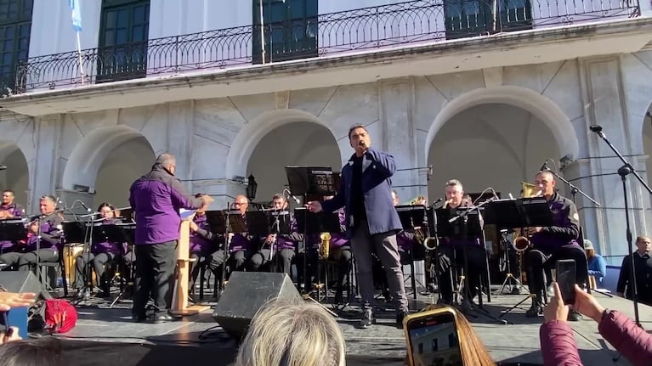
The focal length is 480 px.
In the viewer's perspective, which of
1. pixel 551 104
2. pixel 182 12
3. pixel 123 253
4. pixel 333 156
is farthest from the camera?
pixel 333 156

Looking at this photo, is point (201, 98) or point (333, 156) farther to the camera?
point (333, 156)

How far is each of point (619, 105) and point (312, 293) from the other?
7.14 metres

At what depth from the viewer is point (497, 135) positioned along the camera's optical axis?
1398 cm

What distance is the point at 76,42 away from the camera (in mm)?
12859

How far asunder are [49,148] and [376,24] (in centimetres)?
884

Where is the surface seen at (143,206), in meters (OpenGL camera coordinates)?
(-2.04, -0.27, -5.37)

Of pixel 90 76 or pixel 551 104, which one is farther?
pixel 90 76

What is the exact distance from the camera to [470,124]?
1373 centimetres

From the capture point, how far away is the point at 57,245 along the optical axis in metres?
7.72

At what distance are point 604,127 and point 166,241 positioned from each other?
8.41 metres

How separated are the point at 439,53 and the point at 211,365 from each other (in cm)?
751

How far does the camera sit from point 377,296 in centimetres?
732

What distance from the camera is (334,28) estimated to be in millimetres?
10977

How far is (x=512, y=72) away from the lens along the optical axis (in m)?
10.1

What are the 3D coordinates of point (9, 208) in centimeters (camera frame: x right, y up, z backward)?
(-537, -43, -815)

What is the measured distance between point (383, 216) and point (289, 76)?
625 cm

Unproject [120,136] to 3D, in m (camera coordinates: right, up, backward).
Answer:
(-5.48, 1.25, -12.79)

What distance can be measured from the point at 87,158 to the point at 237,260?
26.1 feet

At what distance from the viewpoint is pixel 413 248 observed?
6699 mm

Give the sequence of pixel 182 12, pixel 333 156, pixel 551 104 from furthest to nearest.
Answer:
1. pixel 333 156
2. pixel 182 12
3. pixel 551 104

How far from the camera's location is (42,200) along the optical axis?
24.9 ft

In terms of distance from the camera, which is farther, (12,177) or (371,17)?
(12,177)
